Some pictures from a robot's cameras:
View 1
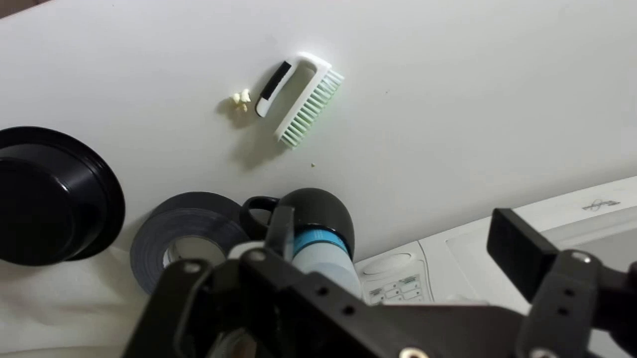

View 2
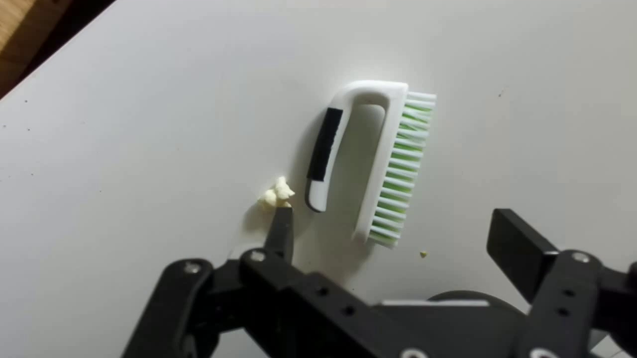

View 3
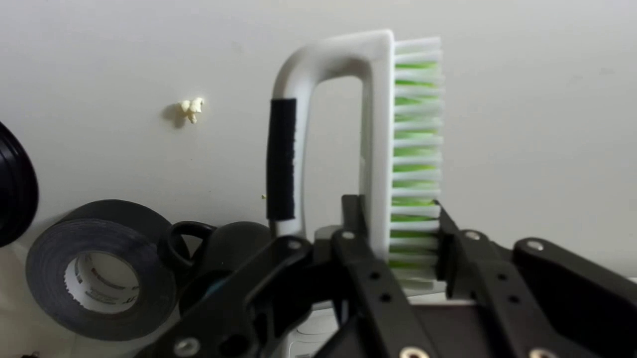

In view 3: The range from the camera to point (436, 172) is 0.14 m.
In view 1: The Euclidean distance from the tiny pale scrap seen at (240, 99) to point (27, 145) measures 0.25 m.
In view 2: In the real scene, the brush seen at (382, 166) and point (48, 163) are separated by 0.21 m, point to point.
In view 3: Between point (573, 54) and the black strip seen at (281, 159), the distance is 0.36 m.
